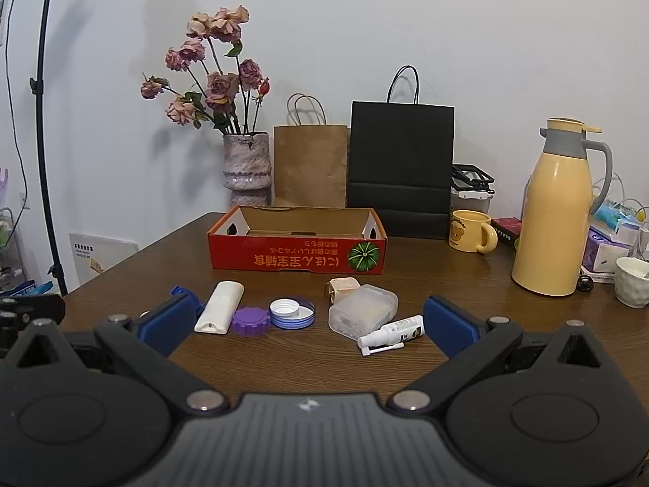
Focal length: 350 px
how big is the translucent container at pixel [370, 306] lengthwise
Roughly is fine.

I'd guess 99 mm.

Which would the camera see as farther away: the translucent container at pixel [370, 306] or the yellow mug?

Probably the yellow mug.

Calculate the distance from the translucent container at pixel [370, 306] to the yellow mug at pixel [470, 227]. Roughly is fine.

It's about 405 mm.

